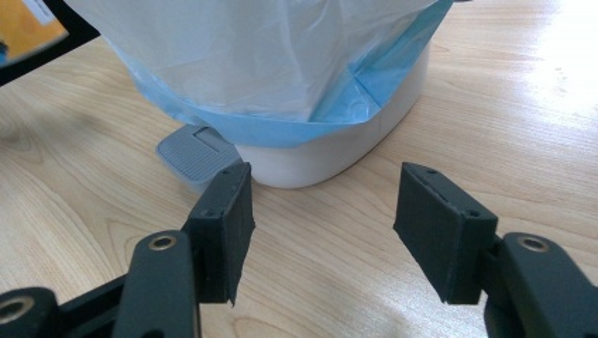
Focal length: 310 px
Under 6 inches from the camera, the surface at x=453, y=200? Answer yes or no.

yes

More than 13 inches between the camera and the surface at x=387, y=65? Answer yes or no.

no

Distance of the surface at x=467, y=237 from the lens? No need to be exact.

3 inches

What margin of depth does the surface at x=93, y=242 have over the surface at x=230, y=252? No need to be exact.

5 inches

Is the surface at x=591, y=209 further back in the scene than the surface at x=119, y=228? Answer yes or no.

no

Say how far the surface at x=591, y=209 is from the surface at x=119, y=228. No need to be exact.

11 inches

